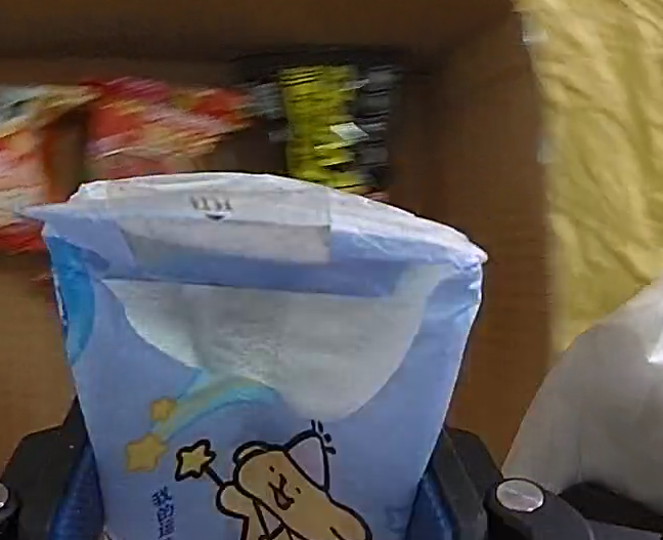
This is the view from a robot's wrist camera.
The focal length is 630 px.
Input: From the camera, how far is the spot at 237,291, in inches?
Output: Around 3.5 in
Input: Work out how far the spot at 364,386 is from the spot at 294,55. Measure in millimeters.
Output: Around 237 mm
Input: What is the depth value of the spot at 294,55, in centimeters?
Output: Around 29.6 cm
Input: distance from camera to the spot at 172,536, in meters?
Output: Around 0.099 m
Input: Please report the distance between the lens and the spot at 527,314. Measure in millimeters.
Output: Around 267 mm
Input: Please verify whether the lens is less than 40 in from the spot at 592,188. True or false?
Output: True
